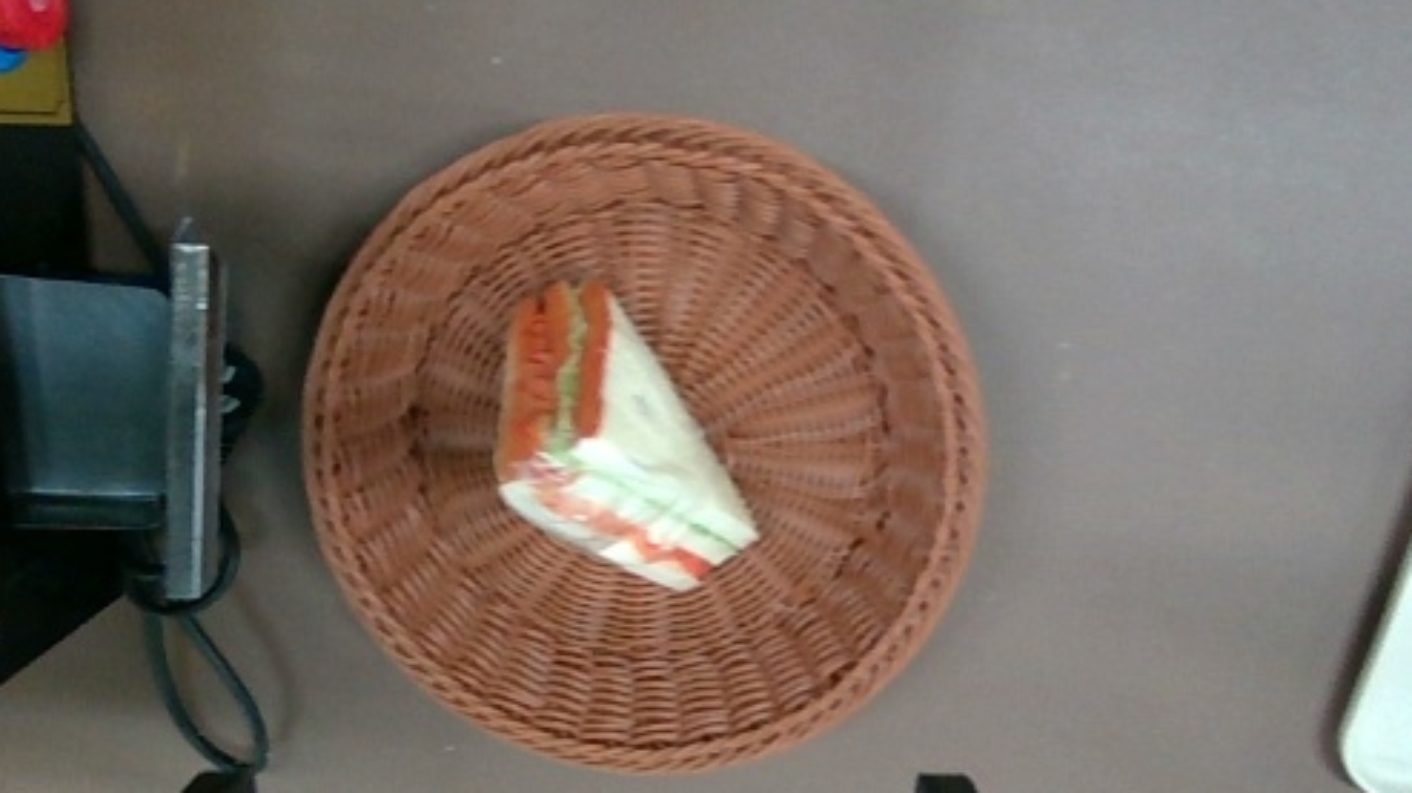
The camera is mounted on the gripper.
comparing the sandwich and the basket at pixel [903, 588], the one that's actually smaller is the sandwich.
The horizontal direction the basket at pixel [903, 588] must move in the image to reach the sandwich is left.
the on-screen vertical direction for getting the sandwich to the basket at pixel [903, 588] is down
